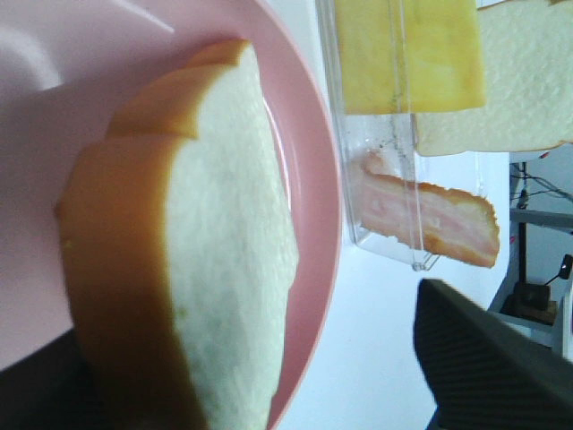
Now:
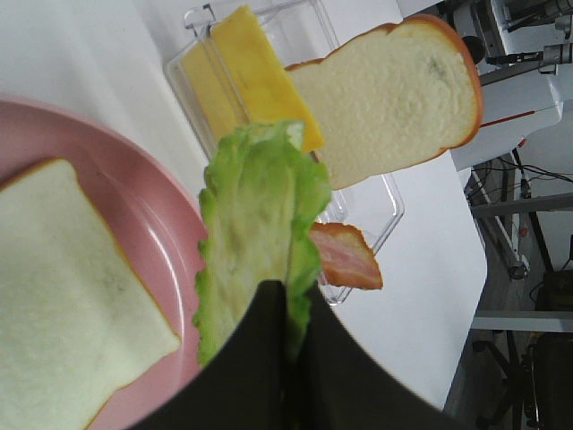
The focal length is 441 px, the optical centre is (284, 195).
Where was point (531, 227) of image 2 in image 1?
[518, 236]
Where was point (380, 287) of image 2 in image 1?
[490, 266]
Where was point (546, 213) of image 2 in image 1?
[536, 227]
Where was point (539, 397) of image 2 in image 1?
hidden
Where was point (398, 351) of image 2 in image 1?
hidden
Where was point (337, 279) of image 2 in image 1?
[436, 246]
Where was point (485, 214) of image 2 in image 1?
hidden
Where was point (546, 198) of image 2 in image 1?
[544, 213]
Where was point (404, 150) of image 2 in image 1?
[519, 133]
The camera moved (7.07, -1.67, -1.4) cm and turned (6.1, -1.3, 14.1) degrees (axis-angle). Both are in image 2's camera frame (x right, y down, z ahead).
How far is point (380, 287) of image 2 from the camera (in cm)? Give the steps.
Same point in image 1: (490, 266)
Lens distortion: small
Corrected for the turn = (490, 266) rotated by (-6.1, 1.3, -14.1) degrees = (523, 260)
Shift in x = 523 − 380 = 143 px
Pixels from centre = 523 − 284 = 239 px
Depth = (focal length × move right − pixels from centre × move ahead) ÷ shift = (441 × 7.07 − 239 × (-1.4)) ÷ 143 = (3117.87 − (-334.6)) ÷ 143 = 3452.47 ÷ 143 = 24.1 cm
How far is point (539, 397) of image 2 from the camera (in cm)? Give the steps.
Same point in image 1: hidden, so can't triangulate
Depth by eye ≈ 186.3 cm
